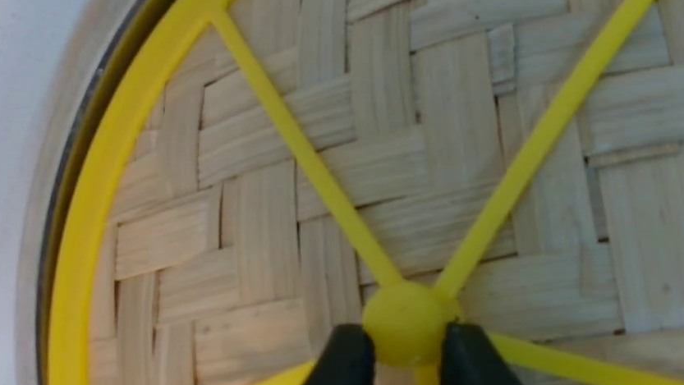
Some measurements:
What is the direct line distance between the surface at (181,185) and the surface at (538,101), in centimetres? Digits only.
7.6
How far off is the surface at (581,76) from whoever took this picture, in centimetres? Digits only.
13.0
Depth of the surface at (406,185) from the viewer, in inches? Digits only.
5.5
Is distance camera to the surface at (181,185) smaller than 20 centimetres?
yes
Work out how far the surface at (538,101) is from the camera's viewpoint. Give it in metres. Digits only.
0.133
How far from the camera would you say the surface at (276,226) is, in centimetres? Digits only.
14.7
